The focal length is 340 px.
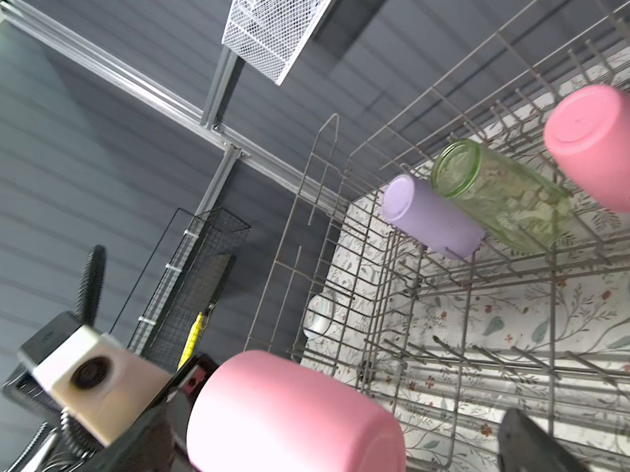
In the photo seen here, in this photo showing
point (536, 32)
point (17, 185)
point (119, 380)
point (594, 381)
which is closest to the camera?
point (119, 380)

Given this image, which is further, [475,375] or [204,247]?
[204,247]

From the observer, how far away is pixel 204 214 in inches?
35.49

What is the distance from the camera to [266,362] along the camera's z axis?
0.668ft

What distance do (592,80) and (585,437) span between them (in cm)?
42.6

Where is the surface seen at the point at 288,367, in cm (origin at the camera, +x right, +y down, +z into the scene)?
(-1.5, 7.2, 19.8)

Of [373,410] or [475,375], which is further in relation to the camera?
[475,375]

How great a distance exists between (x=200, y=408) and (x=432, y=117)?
2.165ft

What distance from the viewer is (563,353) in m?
0.34

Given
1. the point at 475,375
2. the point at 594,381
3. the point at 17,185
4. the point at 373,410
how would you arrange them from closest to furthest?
the point at 373,410 < the point at 594,381 < the point at 475,375 < the point at 17,185

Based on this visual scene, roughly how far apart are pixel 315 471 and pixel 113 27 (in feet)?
3.08

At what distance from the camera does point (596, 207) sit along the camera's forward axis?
14.40 inches

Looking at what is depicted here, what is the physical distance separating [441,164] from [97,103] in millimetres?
867

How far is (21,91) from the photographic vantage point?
79.5 cm

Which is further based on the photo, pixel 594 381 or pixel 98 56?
pixel 98 56

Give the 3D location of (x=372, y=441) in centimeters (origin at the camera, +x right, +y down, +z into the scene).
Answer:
(2.6, 8.5, 14.8)

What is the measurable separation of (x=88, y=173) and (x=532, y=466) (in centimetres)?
96.0

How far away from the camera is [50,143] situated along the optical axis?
0.80m

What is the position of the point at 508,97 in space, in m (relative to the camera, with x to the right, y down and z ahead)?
(0.350, -0.234, 0.582)

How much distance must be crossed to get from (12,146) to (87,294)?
75.2 centimetres

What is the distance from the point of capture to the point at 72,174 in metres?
0.81

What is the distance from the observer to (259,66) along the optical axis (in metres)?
0.55

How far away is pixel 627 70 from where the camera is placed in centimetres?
40.1
